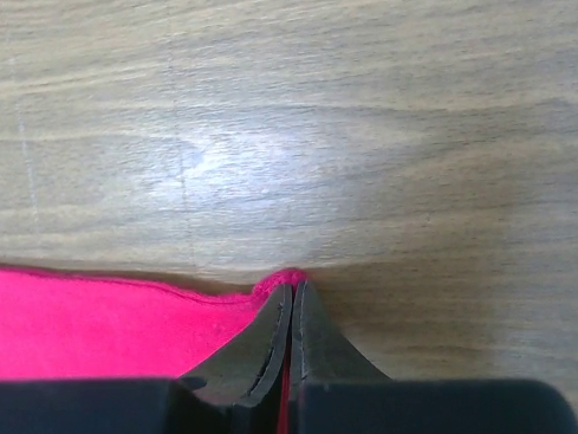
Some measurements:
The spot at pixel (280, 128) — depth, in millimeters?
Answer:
146 millimetres
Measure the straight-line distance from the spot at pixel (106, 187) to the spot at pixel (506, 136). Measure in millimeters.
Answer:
135 millimetres
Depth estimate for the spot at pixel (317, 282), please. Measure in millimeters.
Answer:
152 millimetres
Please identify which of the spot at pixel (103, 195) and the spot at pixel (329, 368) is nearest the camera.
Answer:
The spot at pixel (329, 368)
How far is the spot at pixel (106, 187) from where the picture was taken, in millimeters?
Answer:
174 millimetres
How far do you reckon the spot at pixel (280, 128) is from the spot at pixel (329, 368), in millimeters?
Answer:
86 millimetres
